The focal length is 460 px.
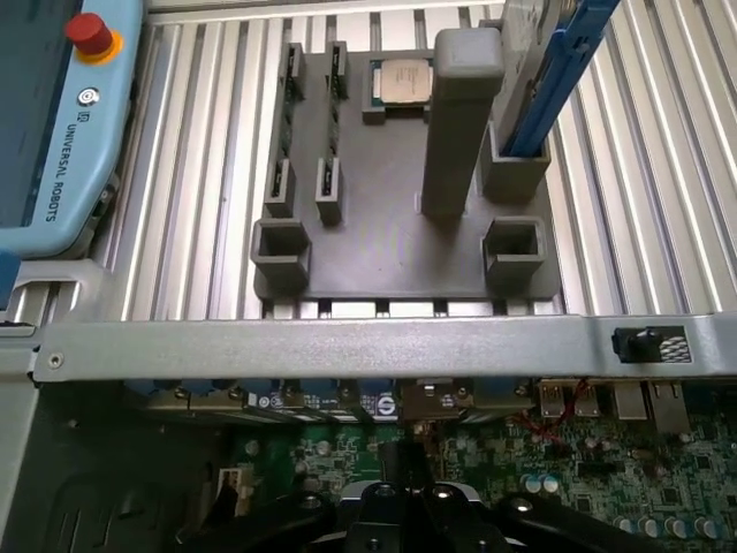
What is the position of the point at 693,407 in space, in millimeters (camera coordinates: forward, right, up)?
(254, 185, -71)

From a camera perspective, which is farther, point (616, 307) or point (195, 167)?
point (195, 167)

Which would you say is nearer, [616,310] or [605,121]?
[616,310]

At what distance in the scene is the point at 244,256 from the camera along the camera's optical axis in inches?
13.08

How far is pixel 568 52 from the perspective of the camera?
220 millimetres

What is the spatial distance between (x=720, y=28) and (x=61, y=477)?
548mm

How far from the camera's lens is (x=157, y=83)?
393 millimetres

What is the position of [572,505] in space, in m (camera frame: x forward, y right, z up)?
(0.242, 0.111, -0.121)

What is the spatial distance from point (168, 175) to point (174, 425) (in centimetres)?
22.6

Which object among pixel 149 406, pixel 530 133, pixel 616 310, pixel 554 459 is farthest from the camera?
pixel 616 310

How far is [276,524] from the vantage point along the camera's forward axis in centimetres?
9.4

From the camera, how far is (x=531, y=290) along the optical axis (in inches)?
12.01

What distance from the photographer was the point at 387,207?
0.332 meters

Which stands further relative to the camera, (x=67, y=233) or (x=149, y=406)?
(x=67, y=233)

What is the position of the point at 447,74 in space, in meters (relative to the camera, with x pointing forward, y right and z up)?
(0.197, 0.035, 0.090)

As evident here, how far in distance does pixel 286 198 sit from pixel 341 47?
0.140 meters

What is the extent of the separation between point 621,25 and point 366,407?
415 millimetres

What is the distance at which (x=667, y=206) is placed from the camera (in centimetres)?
32.8

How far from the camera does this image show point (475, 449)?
0.256m

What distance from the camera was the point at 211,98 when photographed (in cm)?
38.6

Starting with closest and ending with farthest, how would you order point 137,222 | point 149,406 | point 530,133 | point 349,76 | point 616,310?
1. point 149,406
2. point 530,133
3. point 616,310
4. point 137,222
5. point 349,76

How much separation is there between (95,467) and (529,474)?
21.0 cm

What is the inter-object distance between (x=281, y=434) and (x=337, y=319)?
164 millimetres
